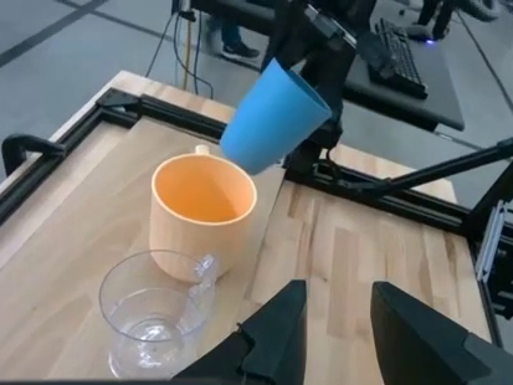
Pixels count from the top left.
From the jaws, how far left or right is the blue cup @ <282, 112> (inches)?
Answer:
1.2 in to the left
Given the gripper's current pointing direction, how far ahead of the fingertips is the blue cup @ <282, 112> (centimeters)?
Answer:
28.9 cm
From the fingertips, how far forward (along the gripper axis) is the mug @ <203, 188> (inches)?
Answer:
10.2 in
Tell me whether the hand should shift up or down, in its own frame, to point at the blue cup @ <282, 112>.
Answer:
up
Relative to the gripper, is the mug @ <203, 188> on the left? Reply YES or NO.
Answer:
YES
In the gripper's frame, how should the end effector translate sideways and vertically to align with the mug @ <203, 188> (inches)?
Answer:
4.0 in to the left and 1.4 in down
